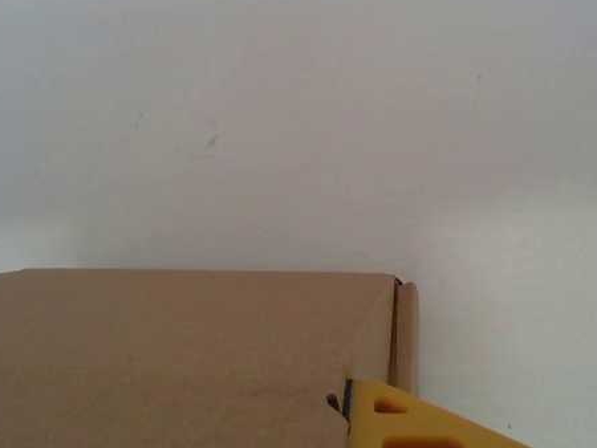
Question: camera to pixel [146, 272] distance pls
Answer: 8.5 inches

Question: Please tell me the depth of pixel [547, 118] as seen from the camera.
Answer: 7.5 inches

Question: Can you tell how far pixel [171, 175] is from the camera?
Answer: 9.0 inches

Question: Tell me how far into the scene pixel [207, 211] sits, measured from the camera.
Answer: 8.7 inches

Question: Distance of pixel [297, 126] from the lens?
Answer: 8.5 inches

Question: what is distance of pixel [502, 17] to the camera
Answer: 7.9 inches

